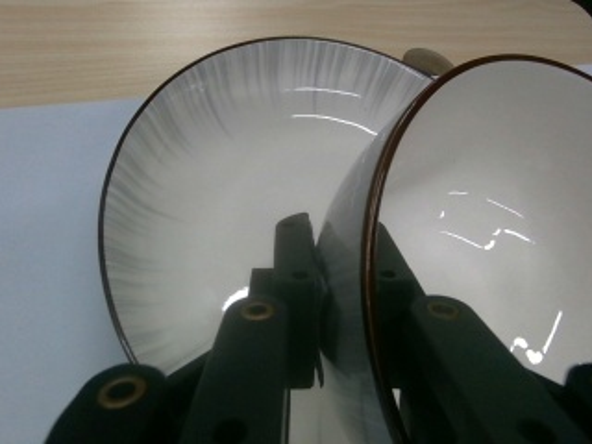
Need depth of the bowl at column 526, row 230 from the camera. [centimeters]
12.8 centimetres.
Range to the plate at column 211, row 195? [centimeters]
15.6 centimetres.
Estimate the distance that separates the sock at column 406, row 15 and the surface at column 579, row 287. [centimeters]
No sock in this image.
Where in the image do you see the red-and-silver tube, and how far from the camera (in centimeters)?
Not in frame.
